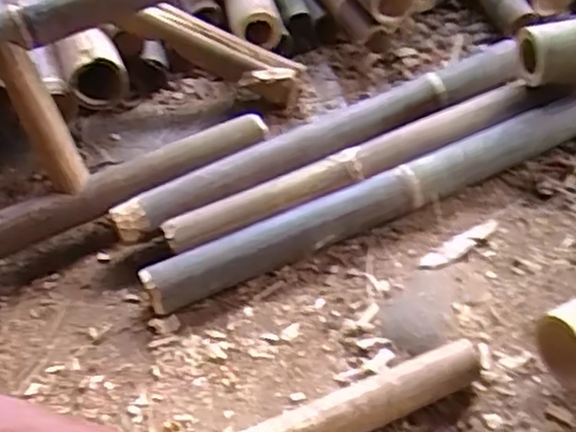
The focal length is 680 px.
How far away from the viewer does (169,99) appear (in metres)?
1.088

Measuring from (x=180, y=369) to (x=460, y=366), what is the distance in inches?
11.76

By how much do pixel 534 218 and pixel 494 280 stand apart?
12.7 cm

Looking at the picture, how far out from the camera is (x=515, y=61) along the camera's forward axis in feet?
3.158

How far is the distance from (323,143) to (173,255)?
25.9 cm

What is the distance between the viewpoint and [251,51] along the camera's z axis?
1019 millimetres

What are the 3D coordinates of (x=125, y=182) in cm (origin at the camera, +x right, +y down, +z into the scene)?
(-20.5, -4.2, 86.7)

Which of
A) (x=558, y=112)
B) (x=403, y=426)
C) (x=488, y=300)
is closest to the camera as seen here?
(x=403, y=426)

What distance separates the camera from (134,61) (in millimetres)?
1093

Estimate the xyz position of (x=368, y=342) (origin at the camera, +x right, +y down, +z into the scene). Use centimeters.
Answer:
(8.7, 13.8, 73.3)

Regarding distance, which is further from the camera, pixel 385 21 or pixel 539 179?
pixel 385 21

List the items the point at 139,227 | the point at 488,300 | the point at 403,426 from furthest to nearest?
1. the point at 139,227
2. the point at 488,300
3. the point at 403,426

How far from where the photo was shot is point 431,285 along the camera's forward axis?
76.8 centimetres

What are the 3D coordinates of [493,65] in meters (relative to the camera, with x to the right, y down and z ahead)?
(0.299, -0.219, 0.988)

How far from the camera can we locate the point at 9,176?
3.347 ft

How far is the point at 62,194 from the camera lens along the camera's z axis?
0.867 m

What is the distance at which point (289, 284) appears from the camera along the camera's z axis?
32.11 inches

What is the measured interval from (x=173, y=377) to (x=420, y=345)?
0.268m

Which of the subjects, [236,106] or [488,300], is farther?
[236,106]

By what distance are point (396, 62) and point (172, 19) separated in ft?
1.208

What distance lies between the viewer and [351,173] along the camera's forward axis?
2.847 ft

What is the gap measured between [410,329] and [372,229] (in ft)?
0.554

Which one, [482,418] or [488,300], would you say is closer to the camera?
[482,418]
